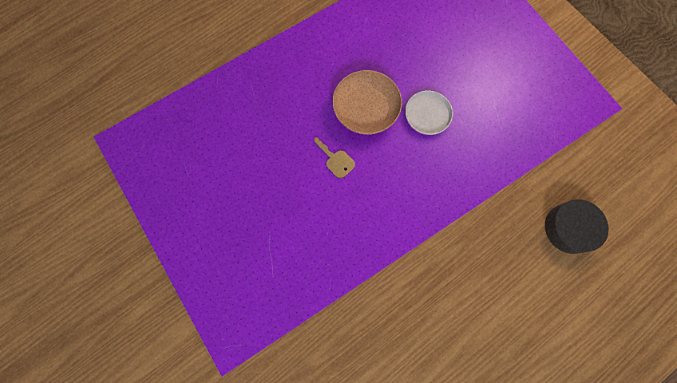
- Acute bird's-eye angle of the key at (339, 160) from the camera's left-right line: 47 degrees
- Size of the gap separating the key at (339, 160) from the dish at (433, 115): 3 inches
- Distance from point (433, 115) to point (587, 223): 8 inches
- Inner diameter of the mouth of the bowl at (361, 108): 3 inches
